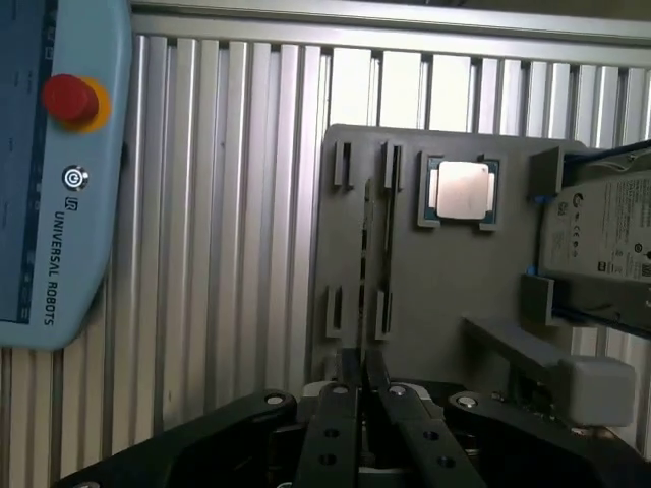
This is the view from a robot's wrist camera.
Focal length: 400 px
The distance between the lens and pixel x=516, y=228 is 31.3 centimeters.
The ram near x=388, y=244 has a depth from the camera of 30.1 centimeters.
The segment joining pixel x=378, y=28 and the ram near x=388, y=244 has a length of 17.1 centimeters.
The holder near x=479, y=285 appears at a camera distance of 31.4 centimeters.
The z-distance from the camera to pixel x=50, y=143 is 26.8 centimeters.
